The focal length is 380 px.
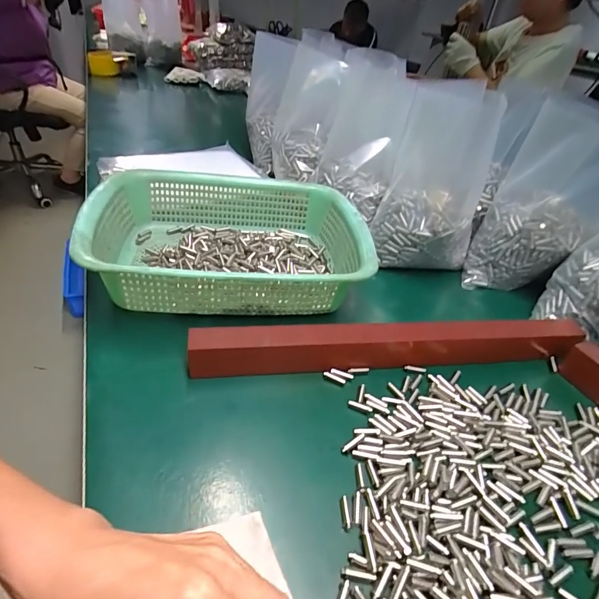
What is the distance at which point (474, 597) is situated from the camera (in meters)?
0.225

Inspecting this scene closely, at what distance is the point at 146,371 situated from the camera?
33.9cm

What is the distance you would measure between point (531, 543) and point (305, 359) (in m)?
0.208

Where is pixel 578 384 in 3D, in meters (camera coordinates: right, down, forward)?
(0.281, 0.086, 0.387)

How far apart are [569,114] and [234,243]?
1.291 ft

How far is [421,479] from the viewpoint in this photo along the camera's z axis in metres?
0.285

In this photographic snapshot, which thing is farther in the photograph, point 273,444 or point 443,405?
point 443,405

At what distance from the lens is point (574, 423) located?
34.4cm

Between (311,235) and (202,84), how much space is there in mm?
966

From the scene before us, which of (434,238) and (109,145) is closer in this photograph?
(434,238)

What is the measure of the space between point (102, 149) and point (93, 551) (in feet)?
2.438

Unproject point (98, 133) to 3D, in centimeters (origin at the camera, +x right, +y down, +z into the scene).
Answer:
(-40.7, -33.7, 78.0)

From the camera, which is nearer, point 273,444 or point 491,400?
point 273,444

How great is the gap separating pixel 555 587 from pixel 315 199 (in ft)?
1.464

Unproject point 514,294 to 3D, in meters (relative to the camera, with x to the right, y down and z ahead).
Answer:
(0.287, -0.007, 0.514)

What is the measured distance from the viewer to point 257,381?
1.147ft

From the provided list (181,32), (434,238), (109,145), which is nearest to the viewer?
(434,238)

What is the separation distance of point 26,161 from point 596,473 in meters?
2.556

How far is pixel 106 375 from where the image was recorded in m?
0.326

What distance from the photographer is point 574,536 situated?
0.875 feet

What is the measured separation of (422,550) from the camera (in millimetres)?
244

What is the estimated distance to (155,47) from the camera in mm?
1291

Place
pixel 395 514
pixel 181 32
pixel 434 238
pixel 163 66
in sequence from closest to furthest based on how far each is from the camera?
pixel 395 514 < pixel 434 238 < pixel 163 66 < pixel 181 32
